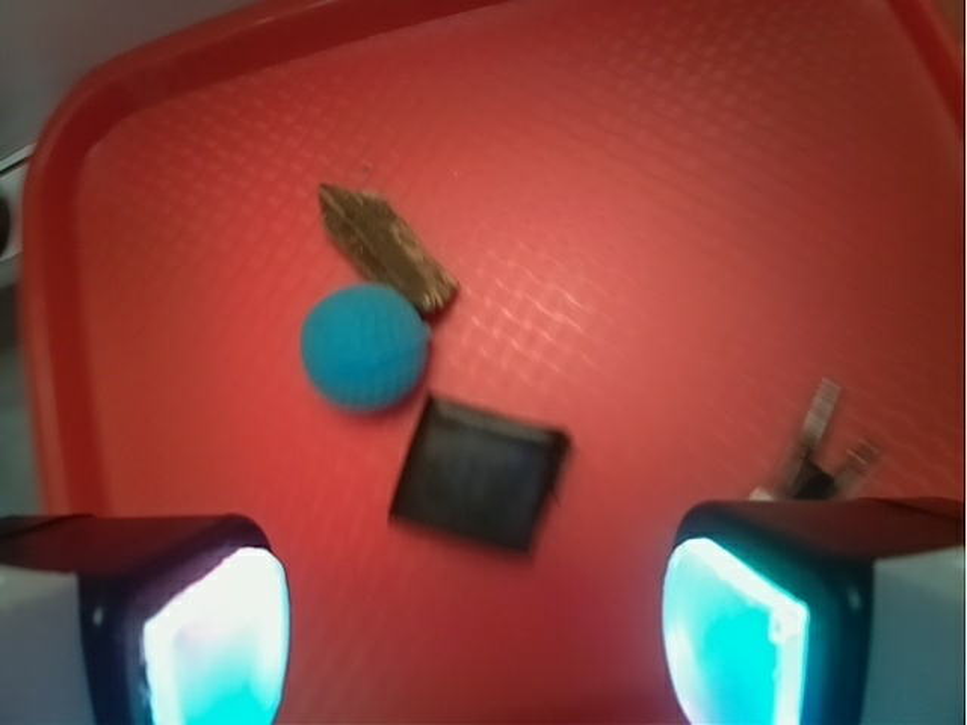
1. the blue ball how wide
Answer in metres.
0.040 m.
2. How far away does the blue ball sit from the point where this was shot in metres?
0.157 m.
